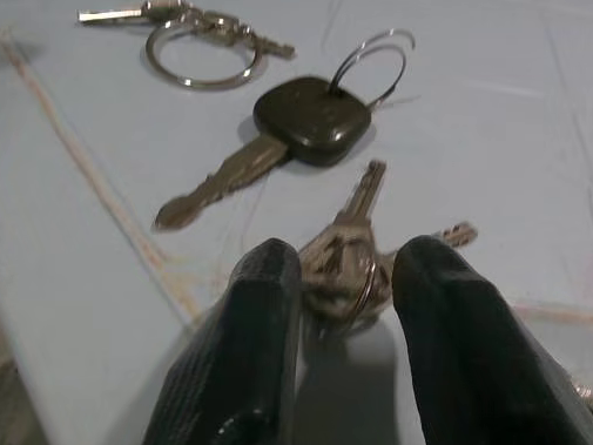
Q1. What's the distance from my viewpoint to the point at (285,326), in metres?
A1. 0.071

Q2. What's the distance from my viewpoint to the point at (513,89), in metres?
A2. 0.196

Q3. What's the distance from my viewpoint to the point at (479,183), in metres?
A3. 0.156

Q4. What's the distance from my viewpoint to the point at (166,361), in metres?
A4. 0.106

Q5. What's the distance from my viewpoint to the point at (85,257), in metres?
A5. 0.122

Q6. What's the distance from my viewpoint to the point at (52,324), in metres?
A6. 0.110

